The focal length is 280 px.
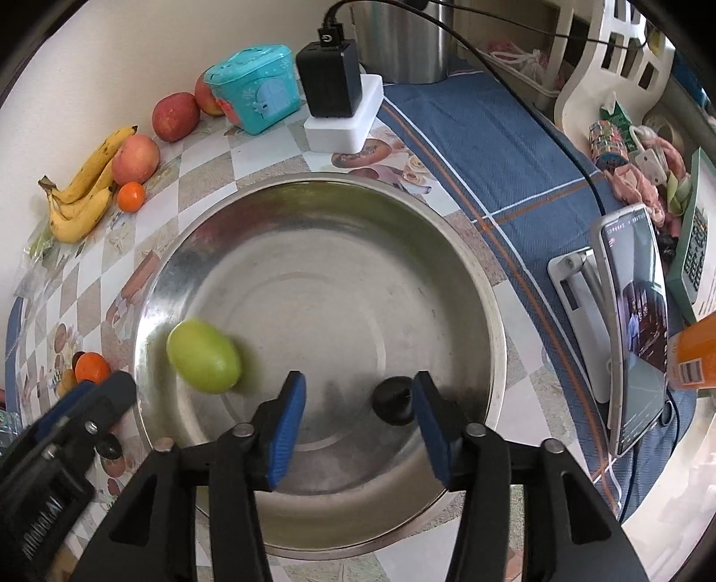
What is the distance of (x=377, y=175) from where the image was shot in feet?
0.657

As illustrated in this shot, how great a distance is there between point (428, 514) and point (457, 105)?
0.351 m

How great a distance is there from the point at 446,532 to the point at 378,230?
19.7 centimetres

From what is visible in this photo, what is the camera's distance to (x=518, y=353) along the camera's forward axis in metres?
0.147

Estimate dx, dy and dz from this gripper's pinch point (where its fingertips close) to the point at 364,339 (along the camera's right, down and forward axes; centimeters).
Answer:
(0.4, -1.8, 3.3)

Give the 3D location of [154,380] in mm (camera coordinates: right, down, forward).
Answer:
(-141, 50, 148)

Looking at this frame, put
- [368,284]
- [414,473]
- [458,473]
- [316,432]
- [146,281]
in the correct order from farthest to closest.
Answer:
[146,281], [368,284], [316,432], [414,473], [458,473]

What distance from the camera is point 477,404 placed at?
4.72 inches

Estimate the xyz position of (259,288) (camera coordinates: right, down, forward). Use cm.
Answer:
(-6.7, -1.4, 18.0)

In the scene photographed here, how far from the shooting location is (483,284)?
0.130m

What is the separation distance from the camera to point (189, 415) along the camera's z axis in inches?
6.09

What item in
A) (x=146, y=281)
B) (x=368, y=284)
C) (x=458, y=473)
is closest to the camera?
(x=458, y=473)

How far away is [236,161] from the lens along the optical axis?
22.6 cm

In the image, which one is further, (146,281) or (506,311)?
(146,281)

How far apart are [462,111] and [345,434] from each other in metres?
0.315

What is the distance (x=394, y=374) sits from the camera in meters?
0.153

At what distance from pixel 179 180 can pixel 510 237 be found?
32.3 cm

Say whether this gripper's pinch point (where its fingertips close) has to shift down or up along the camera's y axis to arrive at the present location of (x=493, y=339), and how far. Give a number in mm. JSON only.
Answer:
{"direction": "up", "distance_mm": 21}

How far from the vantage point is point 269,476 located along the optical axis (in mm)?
62

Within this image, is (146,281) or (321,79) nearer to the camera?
(321,79)

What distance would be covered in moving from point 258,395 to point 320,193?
5.36 inches

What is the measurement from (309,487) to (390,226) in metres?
0.167

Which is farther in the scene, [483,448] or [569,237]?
[569,237]

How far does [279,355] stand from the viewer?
0.165 metres

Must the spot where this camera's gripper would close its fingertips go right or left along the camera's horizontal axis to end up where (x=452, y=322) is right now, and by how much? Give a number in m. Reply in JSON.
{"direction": "right", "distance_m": 0.053}

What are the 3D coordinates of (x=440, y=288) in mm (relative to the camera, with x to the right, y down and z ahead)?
(48, -11, 154)

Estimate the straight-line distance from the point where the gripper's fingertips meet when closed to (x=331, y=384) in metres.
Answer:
0.033
